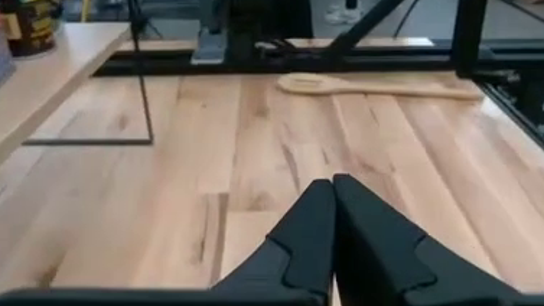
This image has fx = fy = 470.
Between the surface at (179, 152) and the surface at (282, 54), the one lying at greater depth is the surface at (282, 54).
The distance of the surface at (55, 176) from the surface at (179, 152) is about 5.0in.
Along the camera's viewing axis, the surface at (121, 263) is 15.4in out.
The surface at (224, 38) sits 33.1in from the camera.
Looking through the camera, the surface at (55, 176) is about 19.4in away.
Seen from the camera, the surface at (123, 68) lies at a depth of 29.2in.
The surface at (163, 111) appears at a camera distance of 24.2in.
